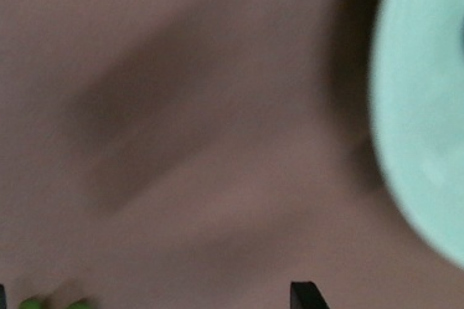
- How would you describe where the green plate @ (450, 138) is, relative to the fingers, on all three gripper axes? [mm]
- 110 millimeters right, 50 millimeters up and 16 millimeters forward.
